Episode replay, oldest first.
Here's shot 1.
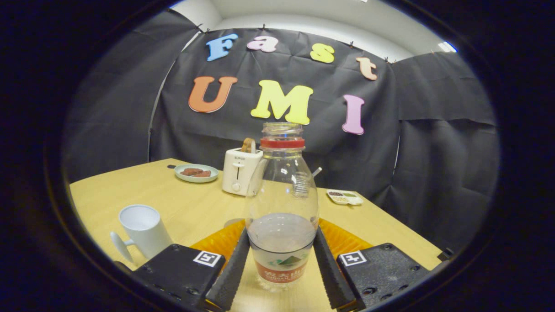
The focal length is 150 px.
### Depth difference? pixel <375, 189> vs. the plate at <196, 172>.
294 millimetres

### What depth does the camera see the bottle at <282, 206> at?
95 millimetres

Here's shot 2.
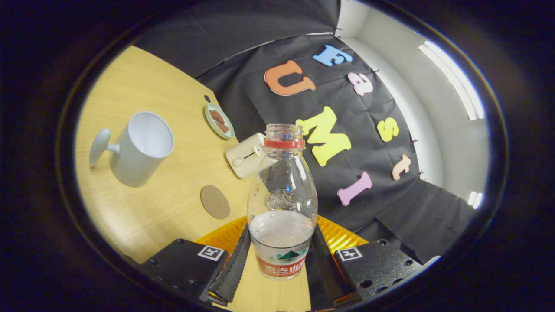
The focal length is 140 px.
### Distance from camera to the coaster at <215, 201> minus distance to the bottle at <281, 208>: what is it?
218 millimetres

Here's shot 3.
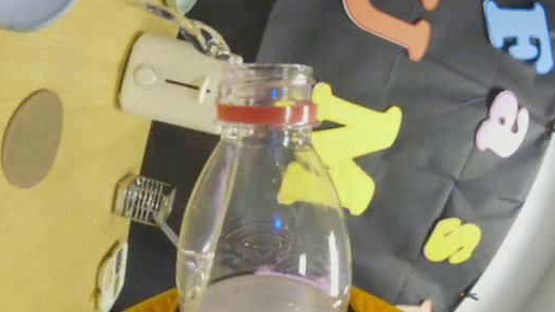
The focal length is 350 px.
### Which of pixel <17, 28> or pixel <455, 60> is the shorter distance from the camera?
pixel <17, 28>

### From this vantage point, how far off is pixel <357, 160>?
950 millimetres

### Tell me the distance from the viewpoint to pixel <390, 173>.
991 millimetres

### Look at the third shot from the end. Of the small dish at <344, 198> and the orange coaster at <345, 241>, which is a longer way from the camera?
the small dish

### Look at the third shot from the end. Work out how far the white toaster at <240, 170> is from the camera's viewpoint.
469 millimetres

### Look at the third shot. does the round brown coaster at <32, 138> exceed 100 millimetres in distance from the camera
yep

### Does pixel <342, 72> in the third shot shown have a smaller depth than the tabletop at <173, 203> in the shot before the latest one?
nope

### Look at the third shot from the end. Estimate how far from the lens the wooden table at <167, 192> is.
371 millimetres

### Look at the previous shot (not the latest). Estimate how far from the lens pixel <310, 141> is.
847 millimetres

